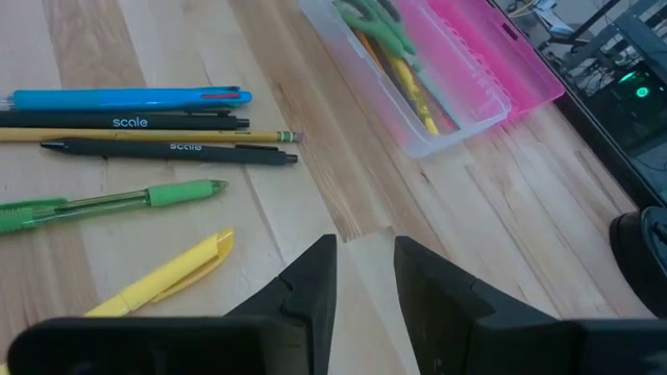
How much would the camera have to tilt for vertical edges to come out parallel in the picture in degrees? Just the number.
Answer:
52
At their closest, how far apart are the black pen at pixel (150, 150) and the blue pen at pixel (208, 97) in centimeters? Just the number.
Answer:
1.8
